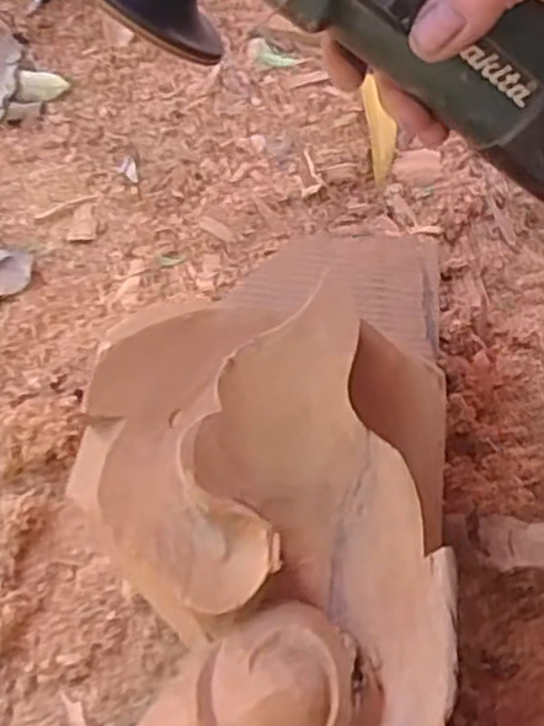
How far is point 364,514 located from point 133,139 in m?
0.41

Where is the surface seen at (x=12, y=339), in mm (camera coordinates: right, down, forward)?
(-176, -21, 605)

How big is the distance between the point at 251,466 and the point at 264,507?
0.059 ft

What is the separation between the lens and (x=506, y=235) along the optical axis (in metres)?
0.59

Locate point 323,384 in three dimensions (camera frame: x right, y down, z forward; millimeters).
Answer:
(24, 8, 373)

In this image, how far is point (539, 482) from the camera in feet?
1.69

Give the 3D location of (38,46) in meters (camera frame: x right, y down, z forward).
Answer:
(-0.199, -0.274, 0.706)

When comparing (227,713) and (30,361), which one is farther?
(30,361)

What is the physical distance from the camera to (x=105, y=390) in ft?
1.29

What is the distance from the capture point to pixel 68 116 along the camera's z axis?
2.263 feet

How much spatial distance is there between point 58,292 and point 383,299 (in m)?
0.26

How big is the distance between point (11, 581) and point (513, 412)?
32.4 cm

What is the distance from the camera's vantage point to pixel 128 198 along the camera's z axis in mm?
645

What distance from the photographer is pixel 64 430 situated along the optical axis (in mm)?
566

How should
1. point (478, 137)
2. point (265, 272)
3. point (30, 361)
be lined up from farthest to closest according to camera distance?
point (30, 361)
point (265, 272)
point (478, 137)

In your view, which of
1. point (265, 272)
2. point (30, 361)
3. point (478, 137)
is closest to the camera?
point (478, 137)

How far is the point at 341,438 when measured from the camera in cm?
36.9

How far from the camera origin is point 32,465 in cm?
57.4

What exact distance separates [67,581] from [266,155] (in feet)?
1.08

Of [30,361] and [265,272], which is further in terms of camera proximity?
[30,361]

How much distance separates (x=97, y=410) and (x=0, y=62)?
444 mm

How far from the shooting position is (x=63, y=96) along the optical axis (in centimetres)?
69.5
